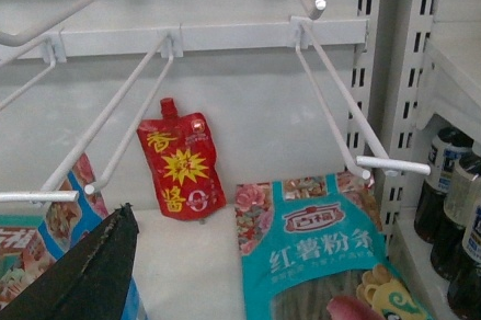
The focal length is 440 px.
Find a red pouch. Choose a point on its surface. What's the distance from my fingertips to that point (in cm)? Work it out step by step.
Where the fingertips would meet: pixel (315, 228), depth ≈ 10.0 cm
Red pouch: pixel (175, 143), depth ≈ 57.6 cm
Forward = object depth - fingertip depth = 57.6 - 10.0 = 47.6 cm
Right of the fingertips ≈ -14.0 cm
Down from the fingertips ≈ -0.4 cm
Total distance = √(forward² + right² + down²) = √(47.6² + (-14.0)² + (-0.4)²) = 49.6 cm
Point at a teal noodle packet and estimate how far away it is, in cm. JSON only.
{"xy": [332, 312], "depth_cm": 43.4}
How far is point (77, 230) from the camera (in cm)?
34.0
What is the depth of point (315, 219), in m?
0.56
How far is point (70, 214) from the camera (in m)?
0.34
